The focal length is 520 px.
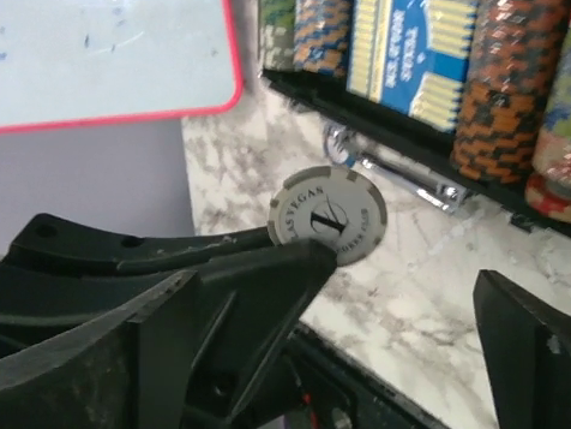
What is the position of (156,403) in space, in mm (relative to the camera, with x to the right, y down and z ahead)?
(-28, 42, 119)

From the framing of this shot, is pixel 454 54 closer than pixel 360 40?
Yes

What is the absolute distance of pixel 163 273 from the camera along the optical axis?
19.3cm

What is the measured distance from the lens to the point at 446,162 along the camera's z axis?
0.254 metres

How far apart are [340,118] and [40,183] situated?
1.481 feet

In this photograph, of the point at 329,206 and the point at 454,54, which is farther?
the point at 454,54

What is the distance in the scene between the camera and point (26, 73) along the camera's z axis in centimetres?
49.8

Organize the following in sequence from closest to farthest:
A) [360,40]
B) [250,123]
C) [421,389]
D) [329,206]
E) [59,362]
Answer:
[59,362]
[329,206]
[360,40]
[421,389]
[250,123]

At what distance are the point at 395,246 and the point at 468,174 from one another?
133 mm

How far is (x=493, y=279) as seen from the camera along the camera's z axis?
0.128m

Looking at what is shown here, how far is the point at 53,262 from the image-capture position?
20.2cm

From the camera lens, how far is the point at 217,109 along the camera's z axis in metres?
0.487

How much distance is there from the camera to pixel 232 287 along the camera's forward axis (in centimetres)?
18.2

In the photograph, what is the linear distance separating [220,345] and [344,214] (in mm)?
71

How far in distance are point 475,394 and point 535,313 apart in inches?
10.40

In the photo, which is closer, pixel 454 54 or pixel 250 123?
pixel 454 54

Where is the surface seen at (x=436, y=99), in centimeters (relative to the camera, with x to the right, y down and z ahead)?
(8.0, -6.1, 26.7)

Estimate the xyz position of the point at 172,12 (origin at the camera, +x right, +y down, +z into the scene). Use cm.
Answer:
(-9.5, -17.3, 46.2)

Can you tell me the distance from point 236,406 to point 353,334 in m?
0.258

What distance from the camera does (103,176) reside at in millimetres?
685

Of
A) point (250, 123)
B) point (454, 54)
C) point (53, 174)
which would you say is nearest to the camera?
point (454, 54)

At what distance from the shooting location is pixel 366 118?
1.011ft

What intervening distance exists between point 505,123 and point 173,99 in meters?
0.340
